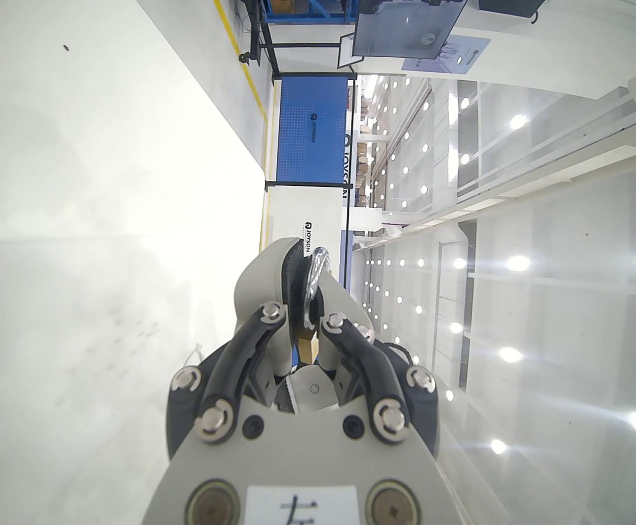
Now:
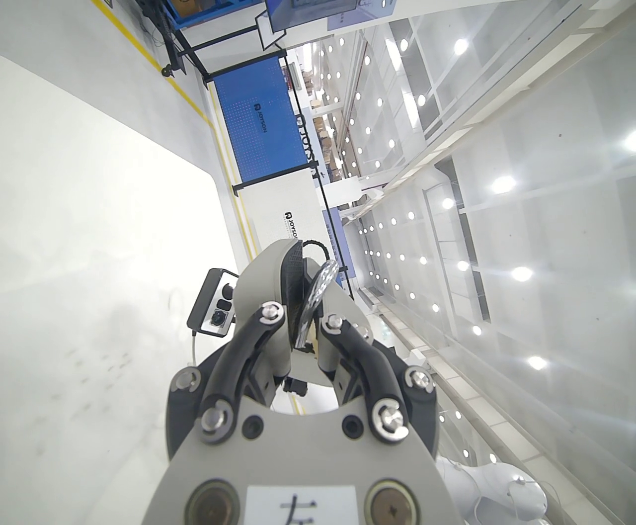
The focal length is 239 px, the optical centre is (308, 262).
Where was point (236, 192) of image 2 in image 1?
[267, 187]
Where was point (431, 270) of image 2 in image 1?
[423, 321]
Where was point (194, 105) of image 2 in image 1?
[257, 95]
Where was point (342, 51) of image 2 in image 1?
[405, 90]
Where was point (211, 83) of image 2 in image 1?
[279, 81]
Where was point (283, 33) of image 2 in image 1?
[361, 58]
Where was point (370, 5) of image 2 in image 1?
[448, 59]
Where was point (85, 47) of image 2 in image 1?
[180, 11]
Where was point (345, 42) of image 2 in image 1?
[410, 82]
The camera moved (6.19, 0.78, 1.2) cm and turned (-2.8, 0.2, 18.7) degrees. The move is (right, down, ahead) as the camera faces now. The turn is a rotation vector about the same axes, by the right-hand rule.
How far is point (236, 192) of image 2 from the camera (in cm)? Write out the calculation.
Match in image 1: (267, 187)
Lens distortion: small
Corrected for the turn = (267, 187) rotated by (2.8, -0.2, -18.7) degrees = (241, 192)
Parallax in x = 241 - 236 = 5 px, too small to triangulate
Depth ≈ 311.8 cm
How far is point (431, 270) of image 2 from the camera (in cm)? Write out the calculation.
Match in image 1: (423, 321)
Lens distortion: small
Corrected for the turn = (423, 321) rotated by (2.8, -0.2, -18.7) degrees = (432, 270)
Parallax in x = 432 - 431 = 1 px, too small to triangulate
Depth ≈ 817.3 cm
